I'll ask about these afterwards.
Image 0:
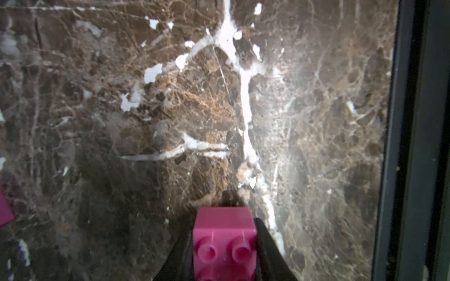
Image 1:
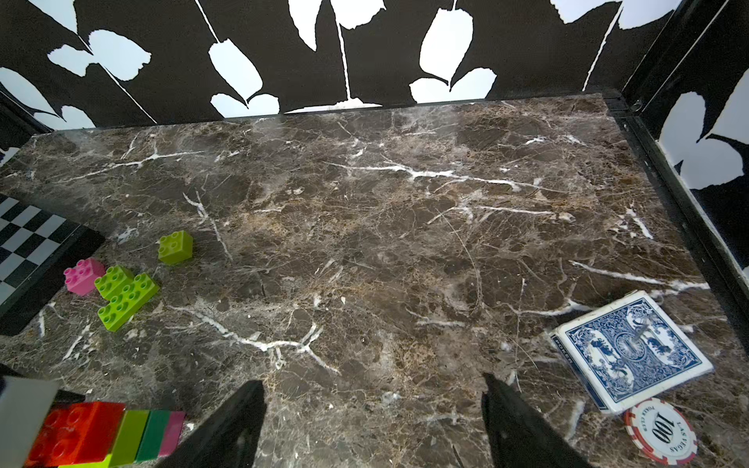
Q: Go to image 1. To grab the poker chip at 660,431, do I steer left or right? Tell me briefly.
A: Right for the poker chip at 660,431.
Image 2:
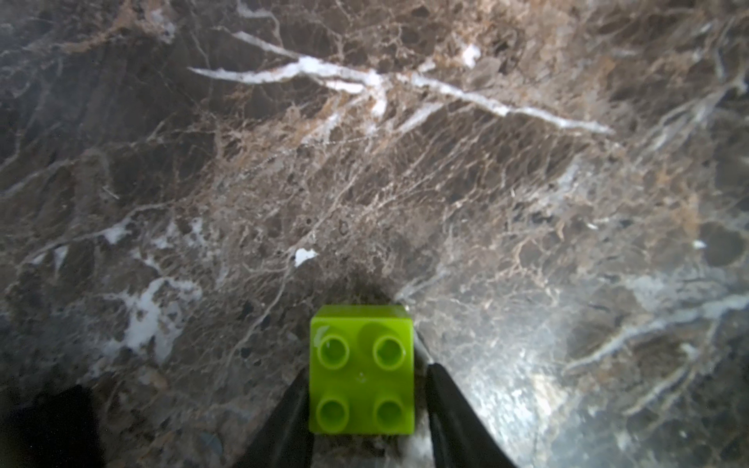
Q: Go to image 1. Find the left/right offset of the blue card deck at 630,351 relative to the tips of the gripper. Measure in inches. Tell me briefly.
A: Roughly 8.6 inches right for the blue card deck at 630,351.
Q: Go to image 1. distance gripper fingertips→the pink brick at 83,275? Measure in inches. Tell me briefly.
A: Approximately 17.2 inches.
